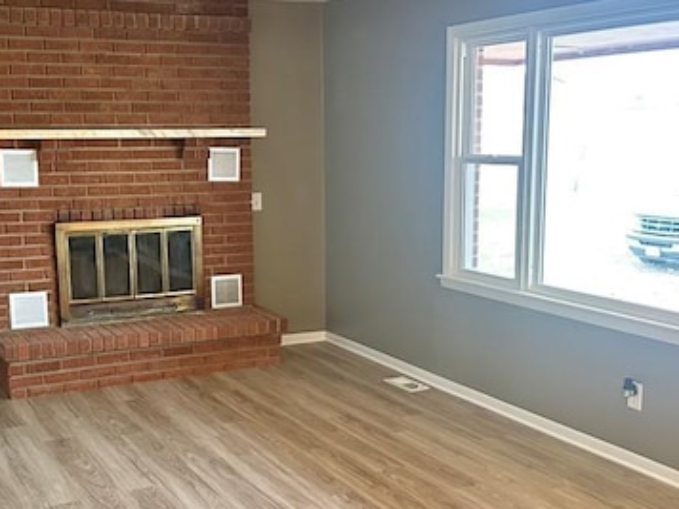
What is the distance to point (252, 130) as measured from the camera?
5.74 meters

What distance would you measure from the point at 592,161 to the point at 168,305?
288 centimetres

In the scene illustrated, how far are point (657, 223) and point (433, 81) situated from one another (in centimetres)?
167

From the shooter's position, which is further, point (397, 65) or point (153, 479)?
point (397, 65)

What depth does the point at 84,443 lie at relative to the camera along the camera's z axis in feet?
14.0

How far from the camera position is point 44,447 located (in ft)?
13.8

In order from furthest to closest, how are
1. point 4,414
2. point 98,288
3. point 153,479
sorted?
1. point 98,288
2. point 4,414
3. point 153,479

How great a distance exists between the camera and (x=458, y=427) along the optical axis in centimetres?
450

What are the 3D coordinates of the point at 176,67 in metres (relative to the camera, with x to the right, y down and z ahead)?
(-1.04, -1.19, 5.67)

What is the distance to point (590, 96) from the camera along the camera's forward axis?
426 cm

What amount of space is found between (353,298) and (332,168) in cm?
91

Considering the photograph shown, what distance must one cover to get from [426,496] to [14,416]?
7.66 ft

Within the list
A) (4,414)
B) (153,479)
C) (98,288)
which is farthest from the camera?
(98,288)

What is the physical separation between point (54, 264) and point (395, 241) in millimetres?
2110

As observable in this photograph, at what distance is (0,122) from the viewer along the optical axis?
5137mm

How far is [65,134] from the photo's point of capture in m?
5.17

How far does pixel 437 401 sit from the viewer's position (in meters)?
4.95

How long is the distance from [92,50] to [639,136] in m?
3.21

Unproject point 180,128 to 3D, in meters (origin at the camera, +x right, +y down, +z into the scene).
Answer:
(-1.00, -0.79, 5.60)

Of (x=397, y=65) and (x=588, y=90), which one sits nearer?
(x=588, y=90)

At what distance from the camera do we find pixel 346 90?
5.96 metres

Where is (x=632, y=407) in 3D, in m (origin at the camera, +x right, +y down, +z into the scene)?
(1.30, 0.68, 3.97)
